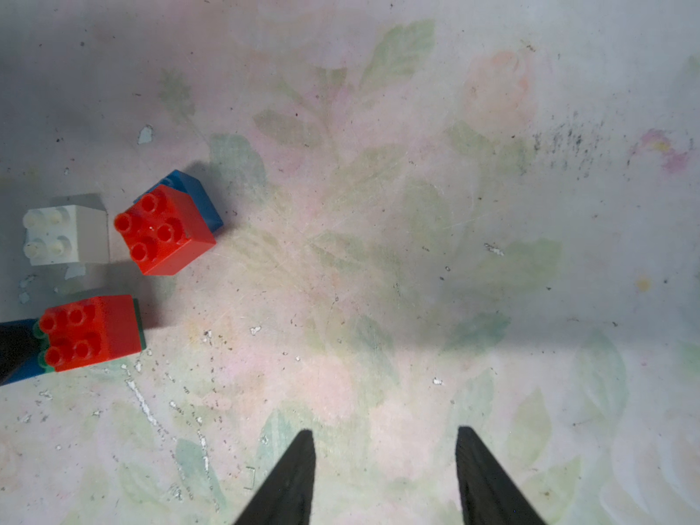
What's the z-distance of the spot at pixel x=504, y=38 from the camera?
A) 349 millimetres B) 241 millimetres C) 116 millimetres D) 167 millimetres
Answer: D
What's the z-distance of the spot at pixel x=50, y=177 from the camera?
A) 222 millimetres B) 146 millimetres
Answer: A
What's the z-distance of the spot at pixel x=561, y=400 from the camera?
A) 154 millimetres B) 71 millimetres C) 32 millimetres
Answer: A
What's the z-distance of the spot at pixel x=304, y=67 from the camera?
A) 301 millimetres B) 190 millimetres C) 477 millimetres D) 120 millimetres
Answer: B
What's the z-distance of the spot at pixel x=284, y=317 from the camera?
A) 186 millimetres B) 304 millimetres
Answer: A
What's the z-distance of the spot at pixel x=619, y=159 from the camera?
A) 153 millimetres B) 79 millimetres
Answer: A
